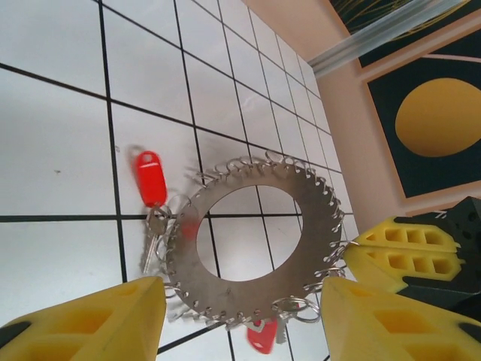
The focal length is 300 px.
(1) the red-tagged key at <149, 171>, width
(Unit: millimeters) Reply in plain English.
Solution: Side to side, the width of the red-tagged key at <149, 171> is about 20 millimeters.
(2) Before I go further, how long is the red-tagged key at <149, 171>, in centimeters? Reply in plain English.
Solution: Tip to tip, the red-tagged key at <149, 171> measures about 4.7 centimeters.
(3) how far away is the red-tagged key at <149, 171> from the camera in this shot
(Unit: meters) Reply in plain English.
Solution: In this image, the depth of the red-tagged key at <149, 171> is roughly 0.244 meters.
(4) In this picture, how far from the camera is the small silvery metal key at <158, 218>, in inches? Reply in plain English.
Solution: The range from the camera to the small silvery metal key at <158, 218> is 9.8 inches.
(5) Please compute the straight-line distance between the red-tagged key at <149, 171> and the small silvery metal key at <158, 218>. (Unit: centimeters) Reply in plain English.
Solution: Taking depth into account, the red-tagged key at <149, 171> and the small silvery metal key at <158, 218> are 4.0 centimeters apart.
